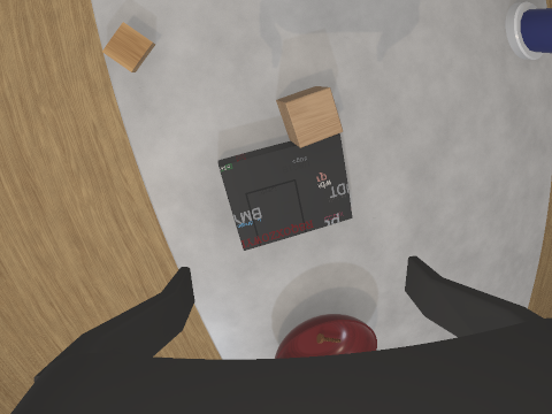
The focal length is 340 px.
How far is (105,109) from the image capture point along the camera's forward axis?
3.141 ft

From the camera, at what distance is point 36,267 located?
1.084 m

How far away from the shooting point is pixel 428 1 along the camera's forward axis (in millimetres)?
334

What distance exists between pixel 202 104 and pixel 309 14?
149 millimetres

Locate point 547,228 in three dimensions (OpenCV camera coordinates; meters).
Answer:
(1.672, 0.132, 1.622)

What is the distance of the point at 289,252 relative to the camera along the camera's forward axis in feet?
1.370

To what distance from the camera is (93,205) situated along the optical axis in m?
1.057

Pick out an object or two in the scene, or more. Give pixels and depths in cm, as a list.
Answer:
- box [286, 190]: 36.1 cm
- bowl [342, 331]: 48.2 cm
- cube [309, 115]: 31.4 cm
- block [128, 47]: 27.8 cm

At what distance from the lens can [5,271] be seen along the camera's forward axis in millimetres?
1058

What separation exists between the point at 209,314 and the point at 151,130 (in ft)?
0.804

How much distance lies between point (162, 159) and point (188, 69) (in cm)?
9.8

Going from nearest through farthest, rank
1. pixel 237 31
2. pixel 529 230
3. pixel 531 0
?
pixel 237 31 < pixel 531 0 < pixel 529 230

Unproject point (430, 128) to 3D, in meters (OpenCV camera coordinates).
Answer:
(0.197, -0.101, 0.396)

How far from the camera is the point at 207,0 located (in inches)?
11.60

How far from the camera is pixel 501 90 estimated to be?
1.304 feet

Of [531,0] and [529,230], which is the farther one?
[529,230]

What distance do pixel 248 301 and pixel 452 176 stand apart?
32.8 centimetres
